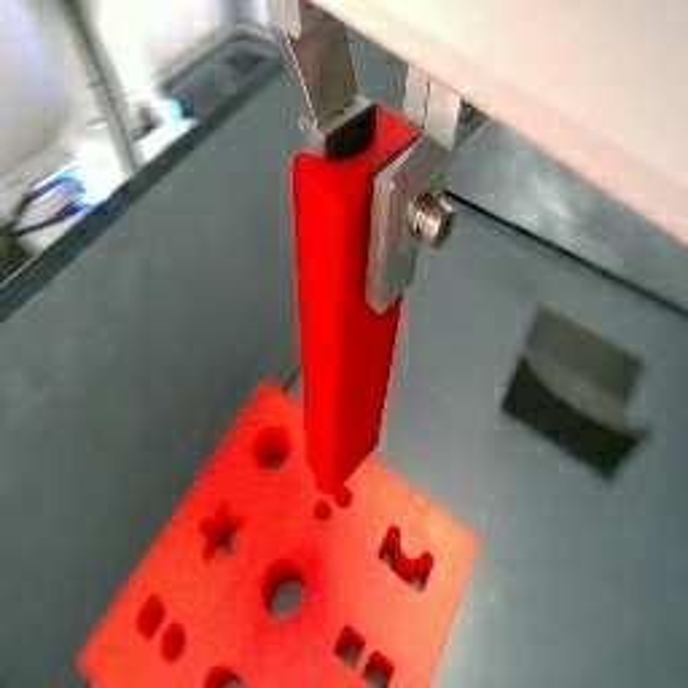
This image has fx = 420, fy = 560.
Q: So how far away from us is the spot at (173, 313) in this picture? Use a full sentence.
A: The distance between the camera and the spot at (173, 313) comes out to 40.4 centimeters.
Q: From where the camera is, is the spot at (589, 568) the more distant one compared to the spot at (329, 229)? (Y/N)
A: Y
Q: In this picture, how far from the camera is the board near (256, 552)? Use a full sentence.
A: The board near (256, 552) is at a depth of 35.2 centimeters.
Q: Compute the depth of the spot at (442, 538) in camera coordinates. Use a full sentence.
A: In this image, the depth of the spot at (442, 538) is roughly 35.4 centimeters.
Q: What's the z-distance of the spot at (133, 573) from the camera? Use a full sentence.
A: From where the picture was taken, the spot at (133, 573) is about 37.2 centimeters away.
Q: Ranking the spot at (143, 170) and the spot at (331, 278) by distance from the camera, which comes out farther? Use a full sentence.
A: Of the pair the spot at (143, 170) and the spot at (331, 278), the one farther out is the spot at (143, 170).
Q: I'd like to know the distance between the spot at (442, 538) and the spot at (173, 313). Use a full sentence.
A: The distance from the spot at (442, 538) to the spot at (173, 313) is 29.1 centimeters.
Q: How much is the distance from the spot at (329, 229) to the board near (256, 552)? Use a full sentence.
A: Measured in 3D, the distance from the spot at (329, 229) to the board near (256, 552) is 28.1 centimeters.
